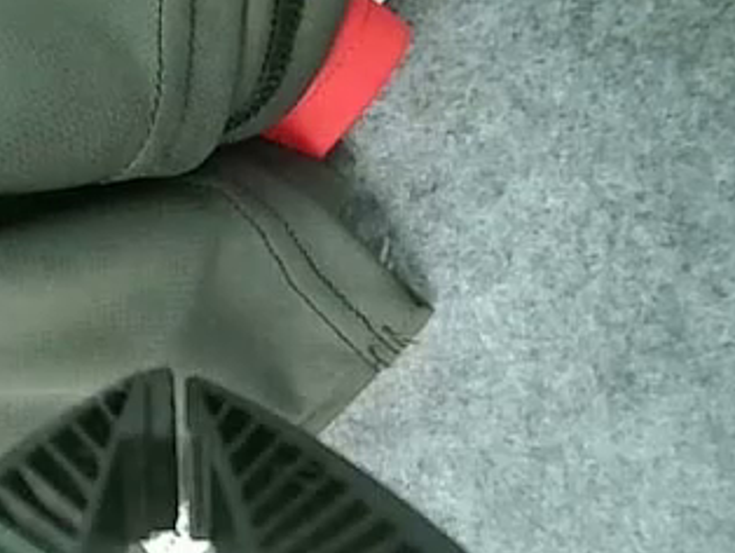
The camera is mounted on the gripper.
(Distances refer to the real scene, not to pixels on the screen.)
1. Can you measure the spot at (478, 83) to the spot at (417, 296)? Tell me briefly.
5.2 centimeters or so.
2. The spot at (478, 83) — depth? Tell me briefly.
I'd say 25.2 centimeters.
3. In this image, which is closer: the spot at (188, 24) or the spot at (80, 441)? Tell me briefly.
The nearer one is the spot at (80, 441).
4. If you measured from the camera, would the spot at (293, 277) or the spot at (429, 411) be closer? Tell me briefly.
It looks like the spot at (293, 277) is nearer.
